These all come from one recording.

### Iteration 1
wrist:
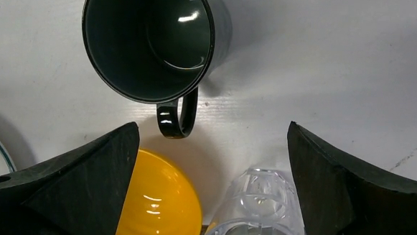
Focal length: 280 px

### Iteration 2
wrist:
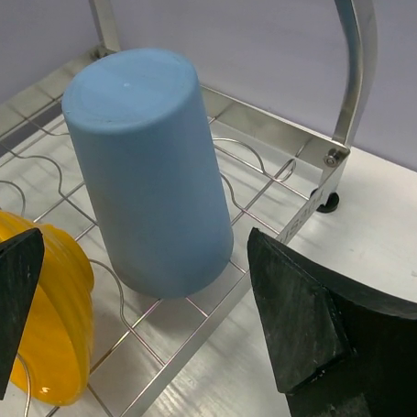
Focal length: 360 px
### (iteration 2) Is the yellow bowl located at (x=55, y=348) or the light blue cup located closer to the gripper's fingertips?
light blue cup

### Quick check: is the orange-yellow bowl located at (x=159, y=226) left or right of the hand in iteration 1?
left

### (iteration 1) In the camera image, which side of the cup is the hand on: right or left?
right

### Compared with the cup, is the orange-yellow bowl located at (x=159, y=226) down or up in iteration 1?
down

